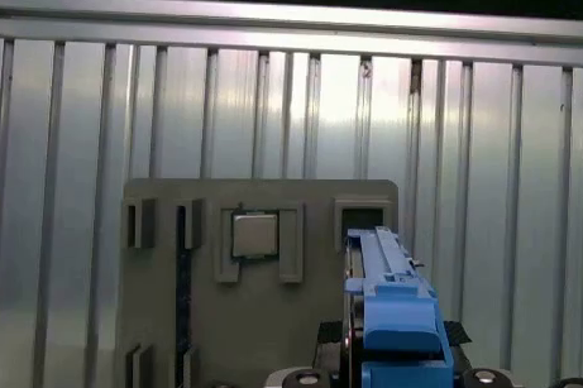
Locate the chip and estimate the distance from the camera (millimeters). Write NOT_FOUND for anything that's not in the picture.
(253, 235), 370 mm
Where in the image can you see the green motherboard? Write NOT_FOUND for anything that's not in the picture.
NOT_FOUND
